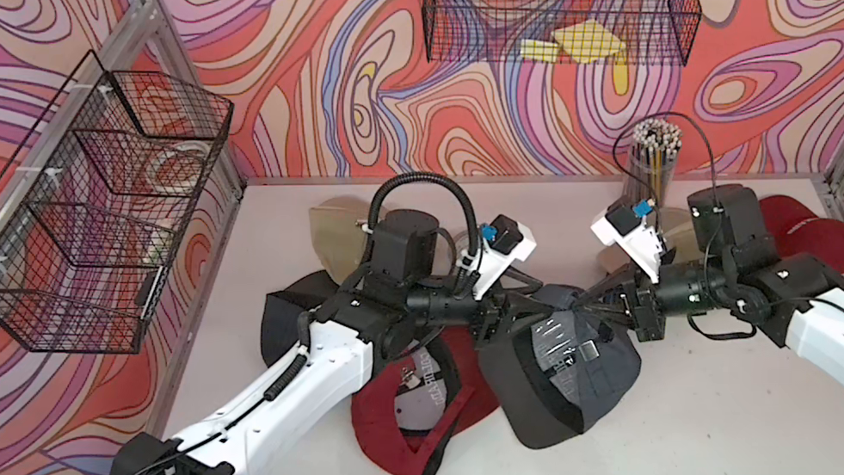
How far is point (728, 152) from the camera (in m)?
1.245
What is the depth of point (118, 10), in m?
0.912
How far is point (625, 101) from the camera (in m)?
1.148
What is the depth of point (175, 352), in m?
1.045
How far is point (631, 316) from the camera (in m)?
0.699
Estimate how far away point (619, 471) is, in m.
0.879
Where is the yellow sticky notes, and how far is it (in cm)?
(586, 40), 92.5 cm
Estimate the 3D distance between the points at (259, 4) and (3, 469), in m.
0.708
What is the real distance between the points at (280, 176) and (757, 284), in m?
0.978
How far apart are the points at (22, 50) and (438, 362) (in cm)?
63.9
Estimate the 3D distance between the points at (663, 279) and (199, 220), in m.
0.872
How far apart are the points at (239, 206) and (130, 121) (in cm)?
35.2
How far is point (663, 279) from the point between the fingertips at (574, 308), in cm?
11.4
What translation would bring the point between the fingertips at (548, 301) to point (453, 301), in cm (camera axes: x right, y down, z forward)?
-10.8, -0.7, -7.0
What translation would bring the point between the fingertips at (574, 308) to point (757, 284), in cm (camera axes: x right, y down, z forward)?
15.2, -3.9, -15.6
